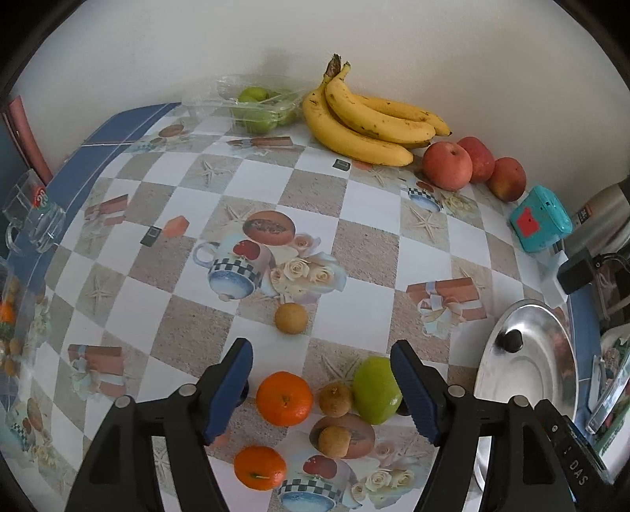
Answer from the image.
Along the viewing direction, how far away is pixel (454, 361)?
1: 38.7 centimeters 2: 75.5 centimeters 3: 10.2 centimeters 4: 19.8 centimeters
4
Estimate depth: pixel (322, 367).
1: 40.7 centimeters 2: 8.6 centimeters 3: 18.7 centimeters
3
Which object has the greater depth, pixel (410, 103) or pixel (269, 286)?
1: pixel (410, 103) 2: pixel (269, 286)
1
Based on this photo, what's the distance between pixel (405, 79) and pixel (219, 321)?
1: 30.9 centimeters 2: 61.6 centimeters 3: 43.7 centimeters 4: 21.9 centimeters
3
